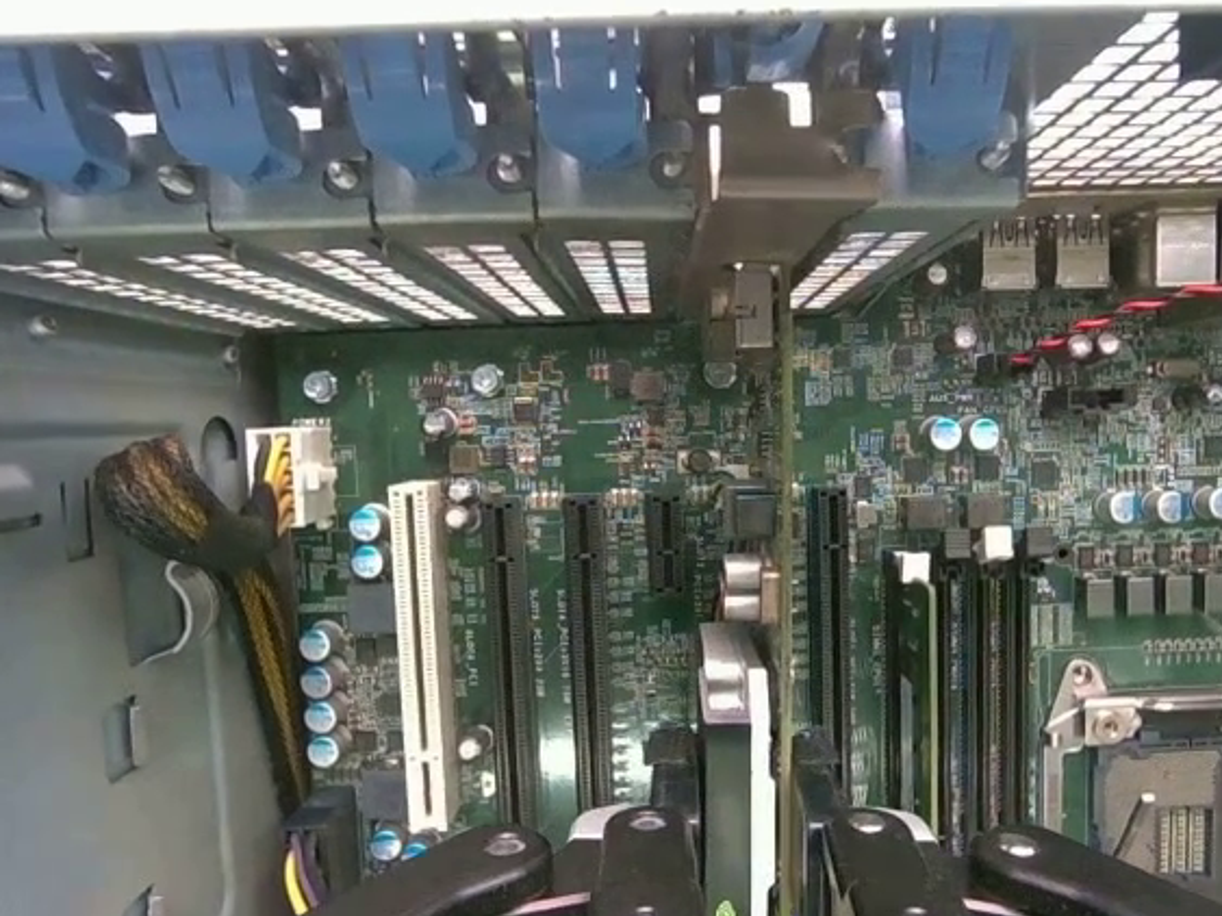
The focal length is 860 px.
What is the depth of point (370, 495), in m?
0.21
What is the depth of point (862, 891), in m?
0.09
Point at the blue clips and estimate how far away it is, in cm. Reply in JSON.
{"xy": [589, 96], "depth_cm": 9.3}
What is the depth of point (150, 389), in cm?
17.1
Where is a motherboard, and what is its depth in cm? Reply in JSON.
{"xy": [589, 411], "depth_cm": 21.6}
